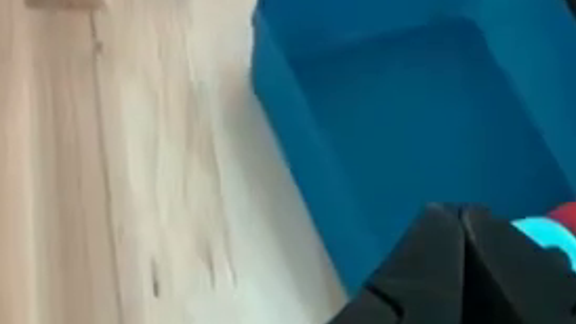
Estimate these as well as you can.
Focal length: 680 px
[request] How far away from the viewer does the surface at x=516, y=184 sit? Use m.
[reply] Depth: 0.406 meters.
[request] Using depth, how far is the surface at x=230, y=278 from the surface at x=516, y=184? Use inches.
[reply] Approximately 7.2 inches.
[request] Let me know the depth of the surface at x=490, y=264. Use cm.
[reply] 7.9 centimeters or so.
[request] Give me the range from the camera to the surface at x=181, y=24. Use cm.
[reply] 40.0 centimeters.
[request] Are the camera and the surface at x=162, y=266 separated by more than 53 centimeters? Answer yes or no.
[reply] No.
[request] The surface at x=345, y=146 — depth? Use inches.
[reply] 15.4 inches.
